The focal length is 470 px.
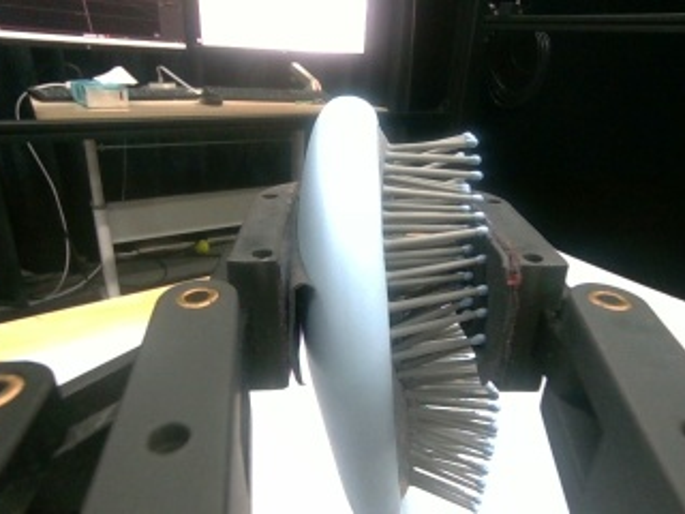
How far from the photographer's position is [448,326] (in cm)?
9.9

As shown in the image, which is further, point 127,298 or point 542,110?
point 542,110

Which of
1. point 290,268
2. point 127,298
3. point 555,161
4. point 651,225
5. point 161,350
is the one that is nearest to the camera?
point 161,350

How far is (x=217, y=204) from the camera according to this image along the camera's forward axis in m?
1.818

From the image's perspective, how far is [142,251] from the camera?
209.7 cm

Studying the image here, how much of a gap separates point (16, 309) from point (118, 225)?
15.95 inches

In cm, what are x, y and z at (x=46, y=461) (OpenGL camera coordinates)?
(-3.9, -2.7, -6.1)

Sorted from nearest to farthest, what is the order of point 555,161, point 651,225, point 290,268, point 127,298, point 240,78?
point 290,268, point 127,298, point 651,225, point 555,161, point 240,78

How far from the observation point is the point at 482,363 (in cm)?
9.8

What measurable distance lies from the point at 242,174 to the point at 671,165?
1.425 metres

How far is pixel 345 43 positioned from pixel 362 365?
1.871 meters

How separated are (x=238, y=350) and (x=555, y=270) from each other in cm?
5.7

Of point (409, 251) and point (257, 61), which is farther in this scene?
point (257, 61)

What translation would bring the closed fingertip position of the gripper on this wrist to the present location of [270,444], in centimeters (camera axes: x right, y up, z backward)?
(-5.5, -13.0, -20.4)

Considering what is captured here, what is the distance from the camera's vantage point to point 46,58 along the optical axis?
1576 millimetres

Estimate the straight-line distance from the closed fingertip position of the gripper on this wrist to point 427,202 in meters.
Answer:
0.015

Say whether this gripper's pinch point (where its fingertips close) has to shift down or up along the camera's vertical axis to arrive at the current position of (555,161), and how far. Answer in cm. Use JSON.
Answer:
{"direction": "up", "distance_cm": 28.5}

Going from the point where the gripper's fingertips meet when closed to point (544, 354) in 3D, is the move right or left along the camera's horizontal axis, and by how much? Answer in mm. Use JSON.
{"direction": "right", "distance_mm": 31}

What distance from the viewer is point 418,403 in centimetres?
10.3

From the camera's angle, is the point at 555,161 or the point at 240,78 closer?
the point at 555,161

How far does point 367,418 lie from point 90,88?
1.303m

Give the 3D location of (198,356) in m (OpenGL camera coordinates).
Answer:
(-0.020, -0.014, -0.066)

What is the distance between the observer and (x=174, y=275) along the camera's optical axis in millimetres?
1981

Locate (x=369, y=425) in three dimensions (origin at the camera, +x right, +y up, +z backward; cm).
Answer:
(0.5, -3.2, -8.8)

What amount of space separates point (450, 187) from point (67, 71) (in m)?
1.739

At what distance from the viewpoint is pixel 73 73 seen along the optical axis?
1.491 meters

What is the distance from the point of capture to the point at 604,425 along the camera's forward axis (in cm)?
6.3
